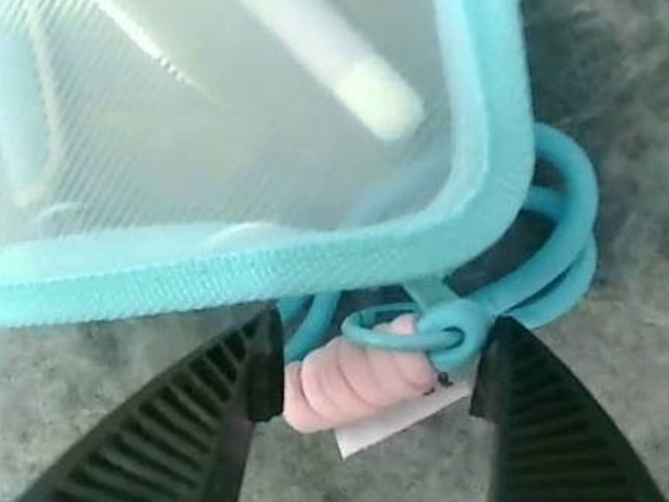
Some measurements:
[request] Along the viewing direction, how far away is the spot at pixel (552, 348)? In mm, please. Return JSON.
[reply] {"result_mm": 140}
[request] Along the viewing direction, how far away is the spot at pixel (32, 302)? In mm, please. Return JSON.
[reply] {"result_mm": 137}
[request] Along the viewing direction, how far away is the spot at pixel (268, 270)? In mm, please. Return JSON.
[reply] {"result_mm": 122}
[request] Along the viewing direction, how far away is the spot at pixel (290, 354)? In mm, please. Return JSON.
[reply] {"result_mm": 149}
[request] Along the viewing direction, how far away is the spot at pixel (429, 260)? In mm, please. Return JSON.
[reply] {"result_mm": 115}
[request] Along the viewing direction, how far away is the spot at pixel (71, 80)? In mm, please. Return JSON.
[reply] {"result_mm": 157}
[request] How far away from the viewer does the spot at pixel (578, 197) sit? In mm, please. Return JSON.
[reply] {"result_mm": 126}
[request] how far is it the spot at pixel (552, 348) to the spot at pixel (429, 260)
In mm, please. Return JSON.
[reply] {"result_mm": 41}
